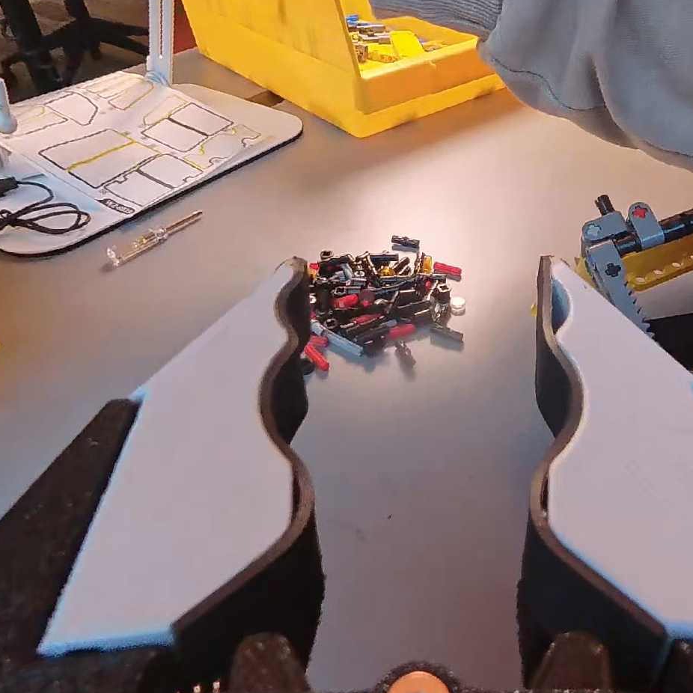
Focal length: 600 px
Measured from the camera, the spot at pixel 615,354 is 9.6 centimeters away.
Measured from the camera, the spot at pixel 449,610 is 19.5 centimeters away.
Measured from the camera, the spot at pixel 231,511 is 7.8 centimeters away.
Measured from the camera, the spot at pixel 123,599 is 7.0 centimeters away.
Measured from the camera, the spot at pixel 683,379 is 9.0 centimeters away.
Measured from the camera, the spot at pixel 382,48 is 56.9 centimeters away.
